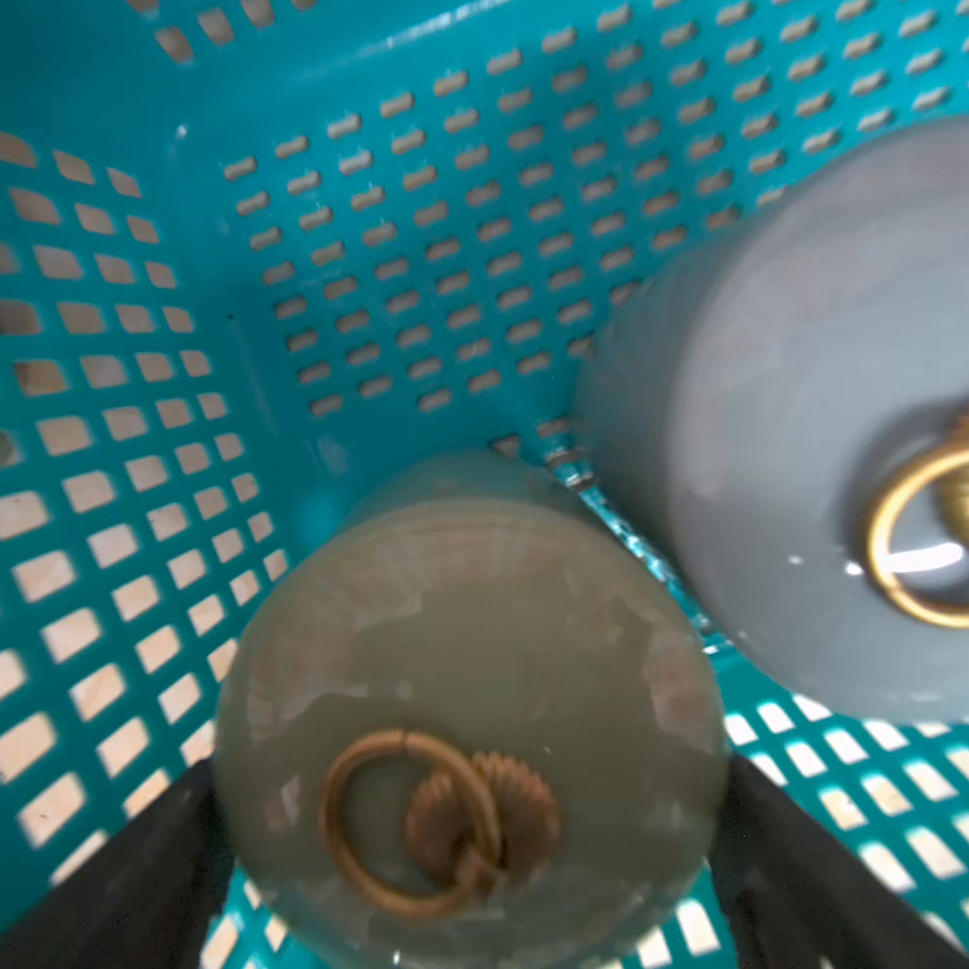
Scanning the photo from the right edge inward, does the blurred pale grey canister seen at [900, 336] show up later than the green tea canister seen at [465, 671]? Answer: No.
If the image were wrongly displayed as its mirror image, which way would one look from the blurred pale grey canister seen at [900, 336] to find the green tea canister seen at [465, 671], right or left? Answer: Right.
Suppose you stand behind the camera facing the same way. Which shoulder, right or left, is the basket seen at [38, 277] closer to? Answer: Left.
